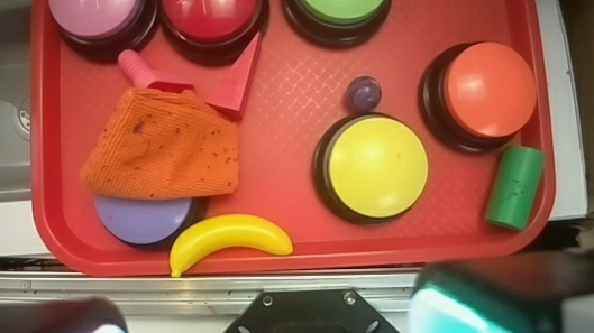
<question>The red tray at (272, 173) doesn't move. Which way, right or left, does the small glossy dark-purple ball need to travel in the image to reach it?</question>
<answer>Left</answer>
<question>With the orange cloth at (164, 145) as the reference, is the small glossy dark-purple ball down or up on screen?</question>
<answer>Up</answer>
<question>hey, in this photo is the red tray at (272, 173) on the left or right side of the purple button?</question>
<answer>Right</answer>
<question>Does the small glossy dark-purple ball measure less than 2.4 in in width?</question>
<answer>Yes</answer>
<question>Is the orange cloth at (164, 145) positioned on the right or on the left of the small glossy dark-purple ball, as seen in the image?</question>
<answer>Left</answer>
<question>Answer up or down. In the frame, which way is the purple button from the small glossy dark-purple ball?</question>
<answer>Down</answer>
